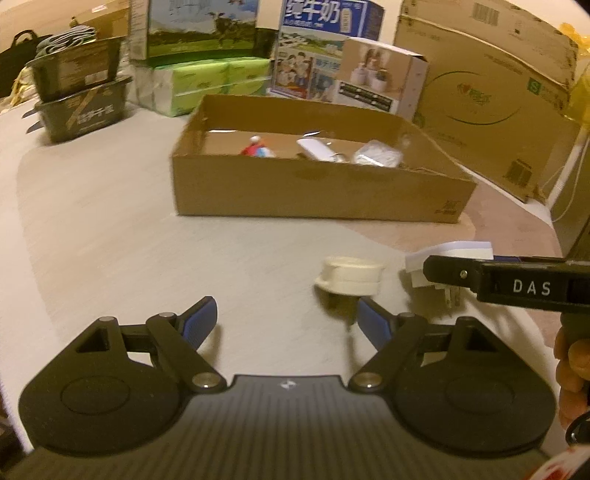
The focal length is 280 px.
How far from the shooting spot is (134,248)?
0.207 meters

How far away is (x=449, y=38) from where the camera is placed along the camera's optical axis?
0.365 m

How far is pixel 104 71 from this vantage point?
1.116ft

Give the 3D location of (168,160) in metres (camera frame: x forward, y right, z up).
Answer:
(0.320, -0.154, 0.095)

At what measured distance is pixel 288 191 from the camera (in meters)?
0.242

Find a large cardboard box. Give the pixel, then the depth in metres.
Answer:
(490, 107), 0.384 metres

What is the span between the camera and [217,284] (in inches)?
7.74

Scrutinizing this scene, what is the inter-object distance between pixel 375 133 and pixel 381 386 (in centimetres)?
44.5

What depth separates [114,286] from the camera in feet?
0.581

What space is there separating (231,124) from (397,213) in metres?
0.274

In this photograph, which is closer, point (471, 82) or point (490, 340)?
point (490, 340)

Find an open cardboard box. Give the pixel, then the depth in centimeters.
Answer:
[317,188], 24.4 centimeters

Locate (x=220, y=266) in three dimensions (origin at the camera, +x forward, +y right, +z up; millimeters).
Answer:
(209, -53, -25)

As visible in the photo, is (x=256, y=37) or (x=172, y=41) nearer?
(x=172, y=41)

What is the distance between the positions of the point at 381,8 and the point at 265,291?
1.998 ft

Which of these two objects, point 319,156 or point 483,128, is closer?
point 319,156

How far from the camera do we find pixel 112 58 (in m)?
0.336

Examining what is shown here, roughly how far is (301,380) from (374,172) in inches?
8.42

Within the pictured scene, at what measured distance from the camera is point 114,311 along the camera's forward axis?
162 millimetres
